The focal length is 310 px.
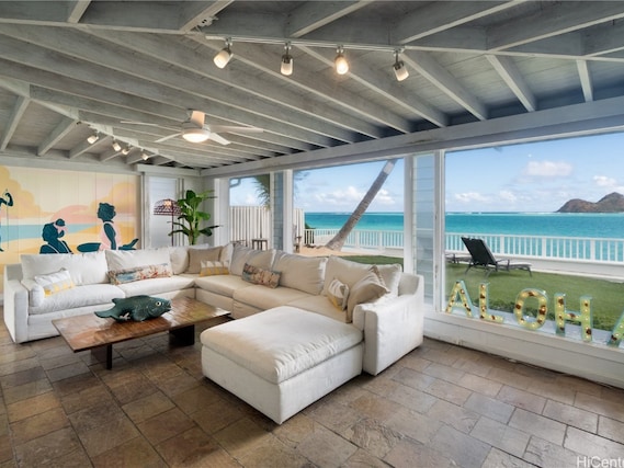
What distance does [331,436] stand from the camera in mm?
2094

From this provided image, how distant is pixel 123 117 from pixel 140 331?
7.74 feet

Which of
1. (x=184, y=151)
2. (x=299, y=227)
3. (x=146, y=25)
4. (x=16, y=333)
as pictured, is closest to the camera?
(x=146, y=25)

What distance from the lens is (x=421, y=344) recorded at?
3695 millimetres

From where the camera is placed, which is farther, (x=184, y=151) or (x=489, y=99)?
(x=184, y=151)

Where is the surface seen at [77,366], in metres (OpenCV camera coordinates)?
(-2.32, 1.31, 3.08)

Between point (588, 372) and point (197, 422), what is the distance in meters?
3.54

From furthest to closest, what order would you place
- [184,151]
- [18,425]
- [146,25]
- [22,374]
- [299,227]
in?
[299,227] > [184,151] > [22,374] > [18,425] > [146,25]

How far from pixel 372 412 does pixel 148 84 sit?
3.43 meters

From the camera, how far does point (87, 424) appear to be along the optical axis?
220 centimetres

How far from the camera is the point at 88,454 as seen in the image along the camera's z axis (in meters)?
1.92

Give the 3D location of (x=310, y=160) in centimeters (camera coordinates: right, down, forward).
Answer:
(-1, -123, 517)

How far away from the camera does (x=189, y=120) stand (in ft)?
10.4

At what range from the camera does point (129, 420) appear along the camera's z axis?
7.39 feet

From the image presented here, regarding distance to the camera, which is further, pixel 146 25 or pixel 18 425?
pixel 18 425

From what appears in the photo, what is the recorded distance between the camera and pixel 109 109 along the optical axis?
11.1 feet

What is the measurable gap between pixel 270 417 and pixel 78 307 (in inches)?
124

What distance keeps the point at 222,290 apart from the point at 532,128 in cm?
430

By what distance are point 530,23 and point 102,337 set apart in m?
4.02

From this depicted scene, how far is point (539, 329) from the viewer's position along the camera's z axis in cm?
323

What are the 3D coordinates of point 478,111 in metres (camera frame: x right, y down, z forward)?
(1.74, -1.28, 3.18)

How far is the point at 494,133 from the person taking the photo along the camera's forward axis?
3.39 meters

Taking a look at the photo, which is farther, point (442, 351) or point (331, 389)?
point (442, 351)
